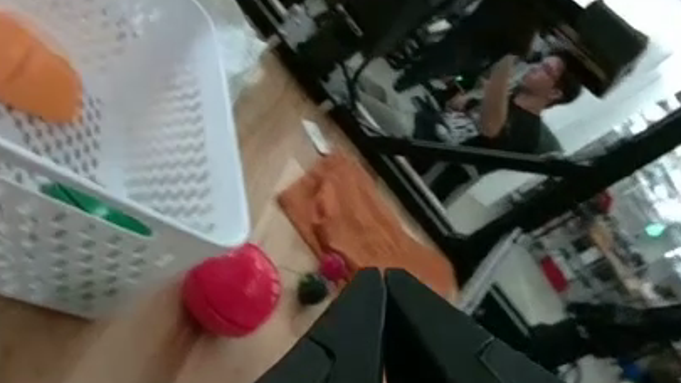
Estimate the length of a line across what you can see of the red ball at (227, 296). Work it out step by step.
Physical size ≈ 5.2 cm
Opposite edges: (192, 314), (276, 272)
Size in pixels = √((276 - 192)² + (314 - 272)²) = 94 px
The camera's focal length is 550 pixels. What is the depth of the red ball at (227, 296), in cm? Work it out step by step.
Distance from the camera = focal length · physical size / size in pixels = 550 · 5.2 / 94 = 30.4 cm
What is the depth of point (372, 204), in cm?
65.6
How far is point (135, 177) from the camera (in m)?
0.306
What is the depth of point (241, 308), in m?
0.297
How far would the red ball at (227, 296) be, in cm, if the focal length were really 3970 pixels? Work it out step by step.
Distance from the camera = focal length · physical size / size in pixels = 3970 · 5.2 / 94 = 219.6 cm
